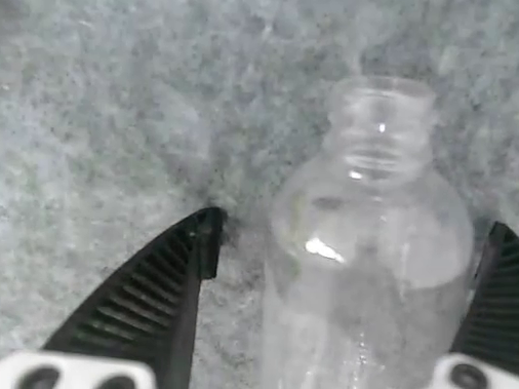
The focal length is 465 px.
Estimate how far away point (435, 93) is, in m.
0.103
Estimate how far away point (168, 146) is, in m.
0.110
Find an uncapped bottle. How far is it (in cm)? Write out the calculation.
Position in the image: (367, 245)
Opposite edges: (268, 230), (474, 238)
Size in the image = √((474 − 268)² + (238 − 230)²) = 206 px
Actual size ≈ 4.9 cm
Depth = focal length × actual size / size in the image = 465 × 4.9 / 206 = 11.1 cm
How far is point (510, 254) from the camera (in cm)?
10.4
